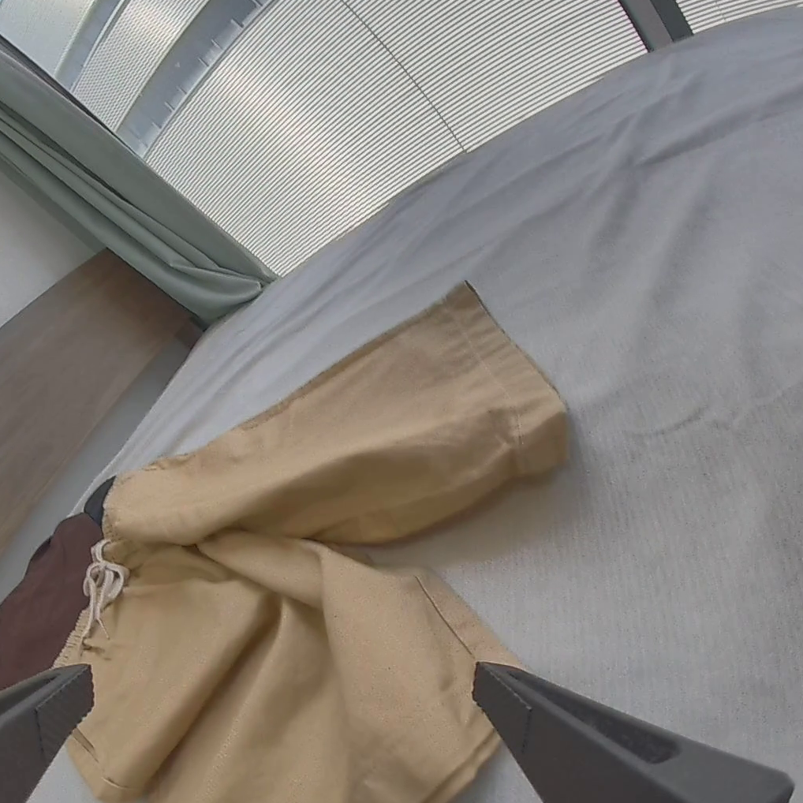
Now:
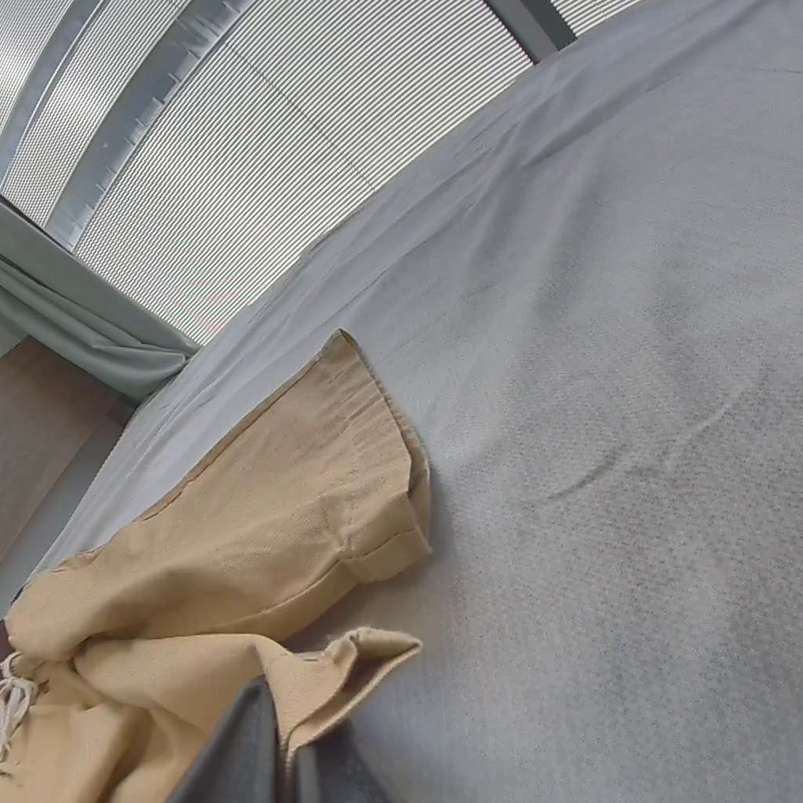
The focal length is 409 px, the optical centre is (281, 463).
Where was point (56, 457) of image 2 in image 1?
[124, 369]
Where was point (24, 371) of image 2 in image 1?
[99, 283]
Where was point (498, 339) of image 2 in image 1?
[616, 315]
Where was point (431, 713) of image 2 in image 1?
[566, 567]
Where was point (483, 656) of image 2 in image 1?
[604, 530]
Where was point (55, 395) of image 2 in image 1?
[127, 309]
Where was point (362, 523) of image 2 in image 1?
[529, 429]
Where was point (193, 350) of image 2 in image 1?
[269, 279]
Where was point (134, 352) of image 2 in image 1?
[210, 274]
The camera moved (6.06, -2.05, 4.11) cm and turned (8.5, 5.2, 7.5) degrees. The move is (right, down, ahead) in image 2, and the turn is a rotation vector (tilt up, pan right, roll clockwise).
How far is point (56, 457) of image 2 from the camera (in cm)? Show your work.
In image 1: (124, 369)
Lens distortion: too large to triangulate
Depth ≈ 113.1 cm
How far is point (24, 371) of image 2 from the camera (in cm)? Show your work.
In image 1: (99, 283)
Lens distortion: too large to triangulate
Depth ≈ 117.4 cm
